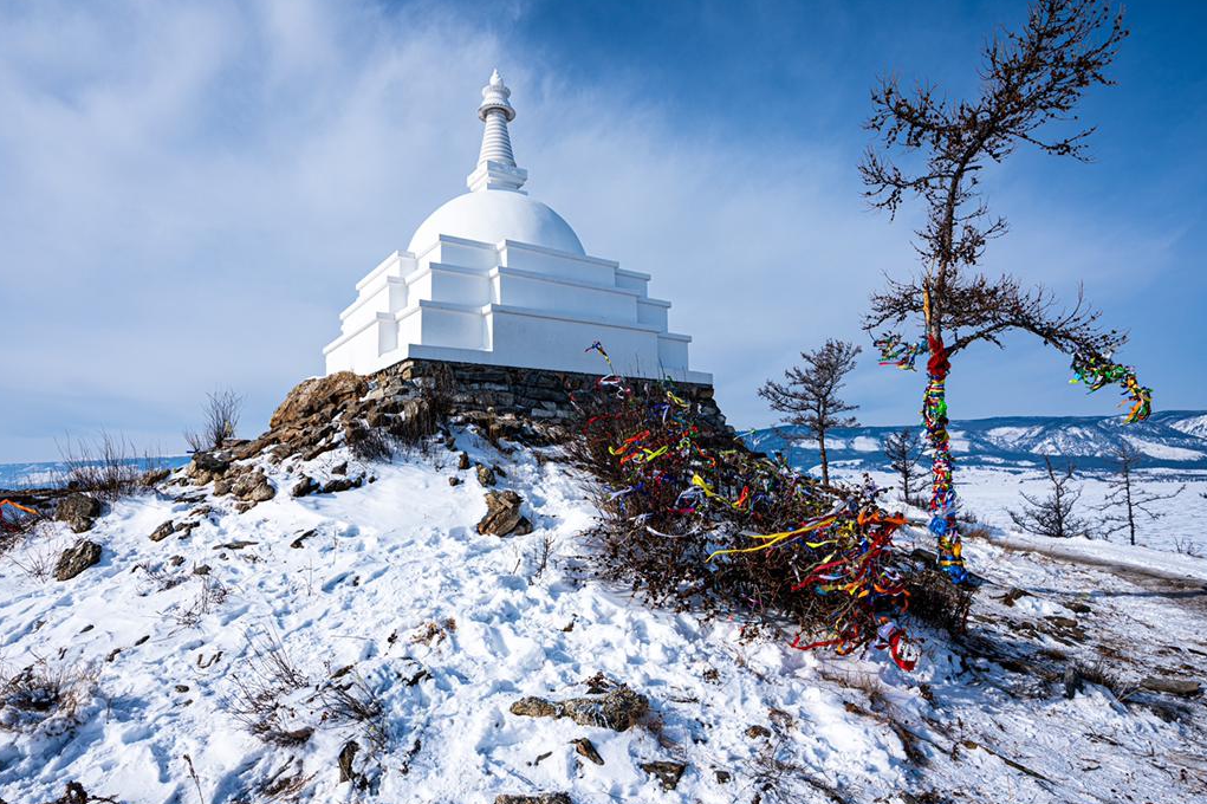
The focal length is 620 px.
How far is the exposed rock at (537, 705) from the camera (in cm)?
389.1
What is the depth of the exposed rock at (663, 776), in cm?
344.3
